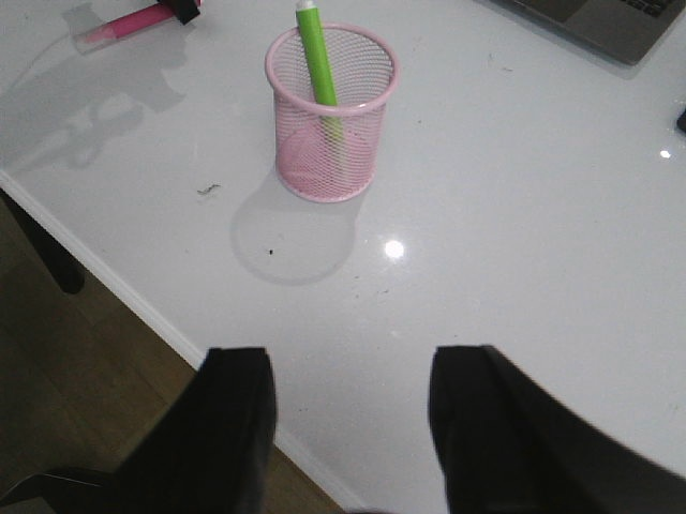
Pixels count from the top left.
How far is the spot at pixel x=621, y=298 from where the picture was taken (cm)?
Approx. 39 cm

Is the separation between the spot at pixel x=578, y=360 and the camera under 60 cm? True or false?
True

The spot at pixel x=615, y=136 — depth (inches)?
Approx. 19 in

